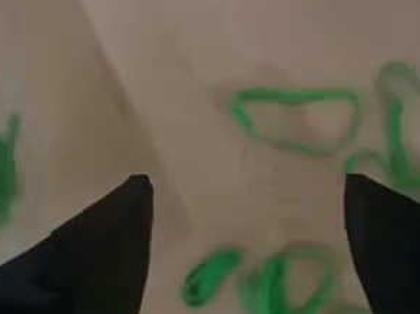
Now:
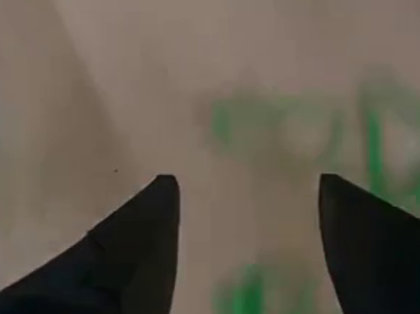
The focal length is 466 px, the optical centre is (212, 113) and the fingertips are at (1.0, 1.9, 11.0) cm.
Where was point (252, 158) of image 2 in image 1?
[272, 144]
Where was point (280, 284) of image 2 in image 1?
[304, 269]
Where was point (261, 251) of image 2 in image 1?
[284, 236]
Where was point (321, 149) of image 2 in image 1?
[343, 135]
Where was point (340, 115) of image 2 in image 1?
[360, 100]
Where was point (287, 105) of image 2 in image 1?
[306, 91]
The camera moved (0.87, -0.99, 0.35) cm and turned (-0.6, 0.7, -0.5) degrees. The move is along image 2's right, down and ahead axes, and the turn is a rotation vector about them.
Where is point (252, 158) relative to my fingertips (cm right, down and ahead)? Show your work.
Match in image 1: (272, 144)
Lens distortion: small, but the parallax is too slight for a reliable depth
Estimated depth ≈ 25.6 cm
Right of the camera = (x − centre x) × depth / focal length = (252 − 212) × 25.6 / 466 = 2.2 cm
Down from the camera = (y − centre y) × depth / focal length = (158 − 113) × 25.6 / 466 = 2.5 cm
Offset = (right, down, depth) − fingertips = (2.2, 2.5, 25.6) − (1.0, 1.9, 11.0) = (1.2, 0.6, 14.6) cm
If I closed now, would that point be between the fingertips? no
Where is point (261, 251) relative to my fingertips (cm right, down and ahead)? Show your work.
Match in image 1: (284, 236)
Lens distortion: small
With the camera's turn undone = (284, 236) rotated by (0.6, -0.7, 0.5) degrees = (277, 231)
Parallax in y = 231 − 251 = -20 px
Pixels from centre = 231 − 113 = 118 px
Depth = (focal length × move down − pixels from centre × move ahead) / parallax = (466 × (-0.99) − 118 × 0.35) / (-20) = (-461.34 − 41.3) / (-20) = -502.64 / (-20) = 25.1 cm
Right of the camera = (x − centre x) × depth / focal length = (261 − 212) × 25.1 / 466 = 2.6 cm
Down from the camera = (y − centre y) × depth / focal length = (251 − 113) × 25.1 / 466 = 7.4 cm
Offset = (right, down, depth) − fingertips = (2.6, 7.4, 25.1) − (1.0, 1.9, 11.0) = (1.6, 5.5, 14.1) cm
If I closed now, would that point be between the fingertips? no
